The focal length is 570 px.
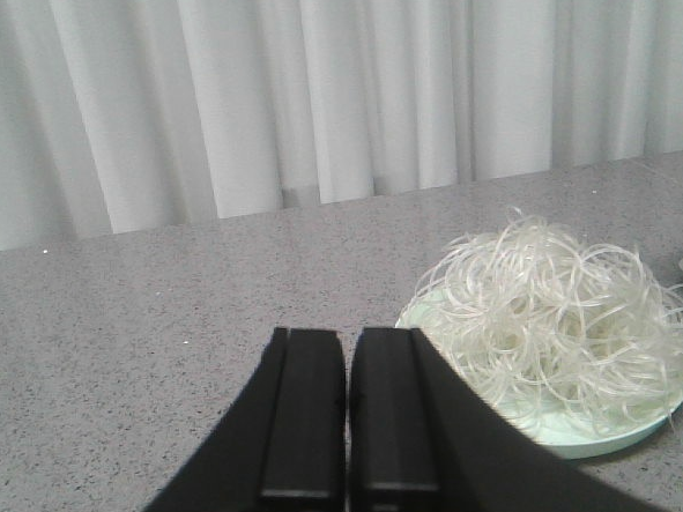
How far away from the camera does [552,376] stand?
329mm

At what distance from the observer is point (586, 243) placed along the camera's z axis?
535 millimetres

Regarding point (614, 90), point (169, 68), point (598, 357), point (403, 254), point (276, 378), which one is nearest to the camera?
point (276, 378)

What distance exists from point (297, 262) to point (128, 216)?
0.26m

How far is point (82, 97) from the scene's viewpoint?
63.7 centimetres

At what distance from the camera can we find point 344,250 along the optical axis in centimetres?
58.4

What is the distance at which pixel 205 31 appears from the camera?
628mm

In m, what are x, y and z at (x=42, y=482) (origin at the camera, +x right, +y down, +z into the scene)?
(-0.176, 0.133, 0.344)

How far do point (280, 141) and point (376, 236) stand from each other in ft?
0.68

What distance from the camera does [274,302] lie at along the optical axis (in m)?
0.51

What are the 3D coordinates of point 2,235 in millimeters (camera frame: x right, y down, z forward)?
(-413, -26, 703)

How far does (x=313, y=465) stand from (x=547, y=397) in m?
0.29

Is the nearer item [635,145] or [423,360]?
[423,360]

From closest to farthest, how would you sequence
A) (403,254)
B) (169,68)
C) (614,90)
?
1. (403,254)
2. (169,68)
3. (614,90)

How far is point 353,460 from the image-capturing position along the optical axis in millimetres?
86

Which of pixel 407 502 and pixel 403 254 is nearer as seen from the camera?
pixel 407 502

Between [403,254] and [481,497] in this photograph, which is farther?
[403,254]

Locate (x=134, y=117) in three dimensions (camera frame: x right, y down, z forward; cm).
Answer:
(-24.5, -16.4, 67.3)

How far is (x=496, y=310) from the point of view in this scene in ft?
1.10

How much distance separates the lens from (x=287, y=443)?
3.17 inches

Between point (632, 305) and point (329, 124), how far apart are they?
0.45 metres

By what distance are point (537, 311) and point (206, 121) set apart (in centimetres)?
47.3

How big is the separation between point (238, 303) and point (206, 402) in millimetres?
132
